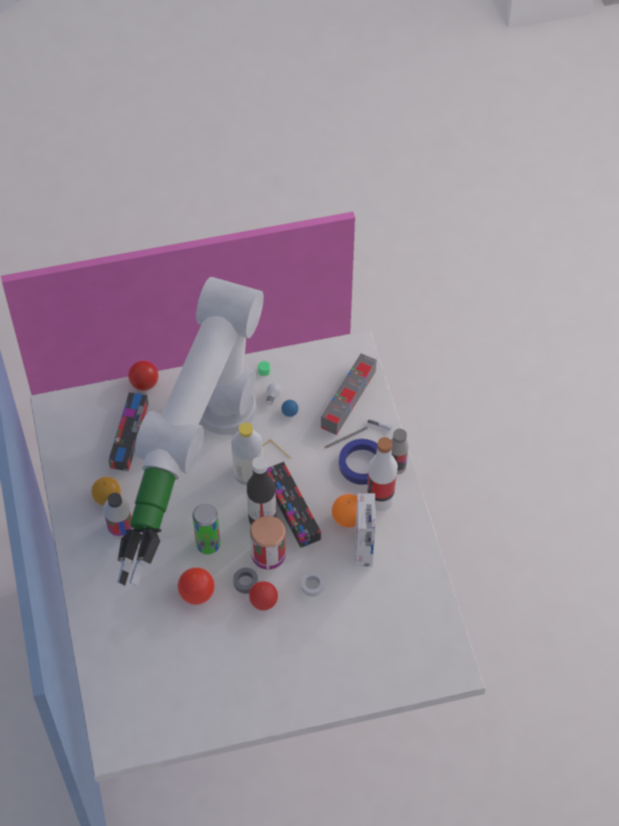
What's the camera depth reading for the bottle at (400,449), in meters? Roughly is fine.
3.4 m
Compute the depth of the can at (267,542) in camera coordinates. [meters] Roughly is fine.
3.3 m
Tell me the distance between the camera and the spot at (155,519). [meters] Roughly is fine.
3.2 m
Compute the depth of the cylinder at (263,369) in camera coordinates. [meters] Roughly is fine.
3.6 m
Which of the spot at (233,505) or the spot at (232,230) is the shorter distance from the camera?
the spot at (233,505)
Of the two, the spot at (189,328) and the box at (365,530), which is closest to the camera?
the box at (365,530)
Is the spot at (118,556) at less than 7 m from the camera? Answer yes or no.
yes
